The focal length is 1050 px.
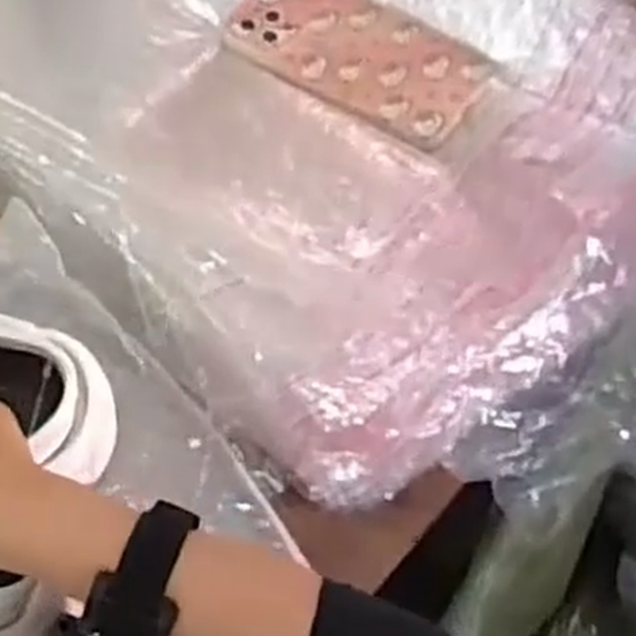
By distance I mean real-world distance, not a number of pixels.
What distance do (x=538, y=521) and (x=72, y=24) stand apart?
16.90 inches

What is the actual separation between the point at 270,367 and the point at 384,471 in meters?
0.084

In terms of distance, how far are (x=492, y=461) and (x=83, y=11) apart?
0.393 metres

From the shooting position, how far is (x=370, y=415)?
556mm

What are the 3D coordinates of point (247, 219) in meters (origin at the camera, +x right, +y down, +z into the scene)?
(-0.039, -0.052, 0.586)

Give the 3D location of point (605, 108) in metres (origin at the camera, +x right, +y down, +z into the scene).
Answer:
(0.169, -0.121, 0.687)

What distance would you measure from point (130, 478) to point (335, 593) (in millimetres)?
187

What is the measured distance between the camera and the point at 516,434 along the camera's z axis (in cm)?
57.8

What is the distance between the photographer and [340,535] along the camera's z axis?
57.8cm

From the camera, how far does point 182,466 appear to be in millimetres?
567

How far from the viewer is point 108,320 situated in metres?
0.605

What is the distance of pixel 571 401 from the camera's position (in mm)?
597

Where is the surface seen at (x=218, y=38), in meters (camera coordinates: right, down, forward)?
(-0.066, -0.174, 0.701)

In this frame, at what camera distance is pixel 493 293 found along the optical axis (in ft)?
1.921

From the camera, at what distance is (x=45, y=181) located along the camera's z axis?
0.628 metres

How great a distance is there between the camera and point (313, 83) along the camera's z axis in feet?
2.221
